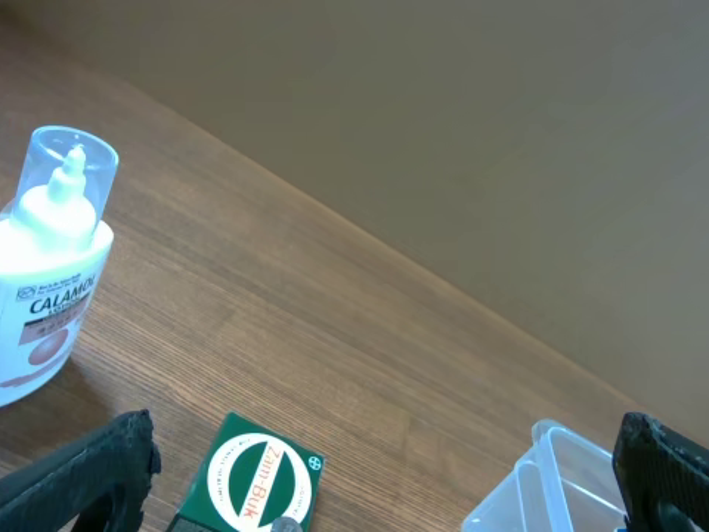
- Camera distance of pixel column 452, row 145 in centimetres? Just the number.
= 56.0
- How far off is pixel column 204, row 195 from whoever took this picture in centimetres? Just the number.
= 48.9
- What's the length of the vector from pixel column 211, row 486 to pixel column 680, row 498 in centimetres? Just the number.
= 20.8
- Camera distance of pixel column 127, row 126 in centimetres? Just the number.
= 51.9
- Please report the distance between the lens and pixel column 238, row 364. Use centimetres. Just the number.
= 33.5
- Less than 4 cm between the lens and pixel column 680, row 498? Return a boolean.
= False
